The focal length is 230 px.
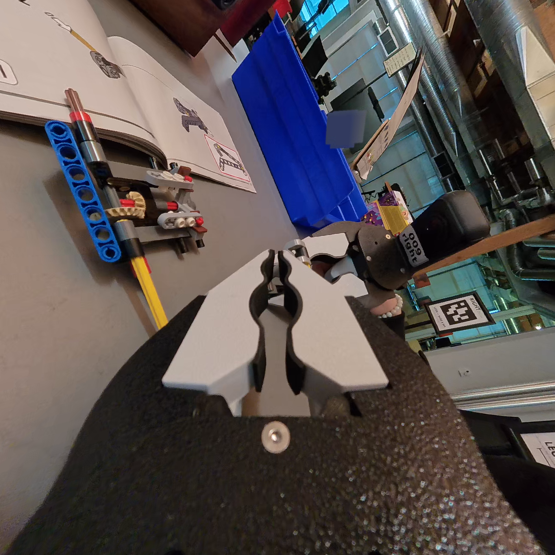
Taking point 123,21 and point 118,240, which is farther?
point 123,21

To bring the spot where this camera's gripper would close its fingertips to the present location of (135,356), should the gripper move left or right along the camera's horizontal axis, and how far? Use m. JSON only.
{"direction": "left", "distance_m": 0.044}

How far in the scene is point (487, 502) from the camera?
1.74 inches

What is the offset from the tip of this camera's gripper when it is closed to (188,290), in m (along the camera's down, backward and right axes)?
(0.023, 0.007, -0.055)

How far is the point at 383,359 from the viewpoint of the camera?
7.2 cm

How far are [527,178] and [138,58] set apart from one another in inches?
209.76

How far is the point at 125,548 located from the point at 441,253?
0.243m

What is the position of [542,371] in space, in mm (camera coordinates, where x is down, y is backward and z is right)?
(1150, -2865, 3263)

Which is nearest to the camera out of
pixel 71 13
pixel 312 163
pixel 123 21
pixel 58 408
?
pixel 58 408

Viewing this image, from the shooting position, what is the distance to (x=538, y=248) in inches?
135.91

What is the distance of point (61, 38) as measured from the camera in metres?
0.113

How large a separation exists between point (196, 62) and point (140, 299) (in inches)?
12.74

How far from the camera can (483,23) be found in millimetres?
2563

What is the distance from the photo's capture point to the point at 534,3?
8.506 ft

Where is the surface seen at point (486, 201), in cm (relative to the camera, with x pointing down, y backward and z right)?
(-144.0, -440.3, 395.4)

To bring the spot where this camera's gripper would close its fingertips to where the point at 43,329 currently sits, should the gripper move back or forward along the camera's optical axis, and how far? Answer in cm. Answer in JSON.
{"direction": "back", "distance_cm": 6.9}

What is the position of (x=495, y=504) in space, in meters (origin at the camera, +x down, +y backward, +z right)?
(0.043, -0.044, 0.041)

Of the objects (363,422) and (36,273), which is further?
(36,273)

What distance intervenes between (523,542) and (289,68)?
1.459 ft

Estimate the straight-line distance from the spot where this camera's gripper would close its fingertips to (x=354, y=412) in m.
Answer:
0.107

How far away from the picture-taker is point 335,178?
1.041 ft

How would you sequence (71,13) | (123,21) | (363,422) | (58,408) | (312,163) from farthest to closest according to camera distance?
(312,163) → (123,21) → (71,13) → (58,408) → (363,422)

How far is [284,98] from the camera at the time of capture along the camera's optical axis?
33.8 centimetres

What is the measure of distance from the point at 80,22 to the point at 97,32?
1.3 centimetres

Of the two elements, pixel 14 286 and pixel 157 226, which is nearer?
pixel 14 286

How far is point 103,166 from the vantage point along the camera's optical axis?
0.325 ft

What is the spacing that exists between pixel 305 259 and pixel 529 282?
5583 millimetres
